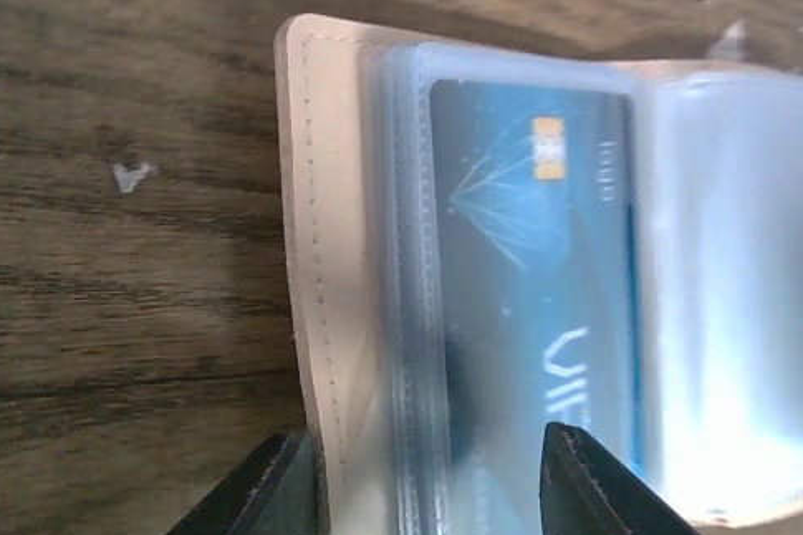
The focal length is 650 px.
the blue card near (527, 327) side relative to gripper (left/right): Right.
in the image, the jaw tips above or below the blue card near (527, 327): Below.
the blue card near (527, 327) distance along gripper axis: 23 mm.
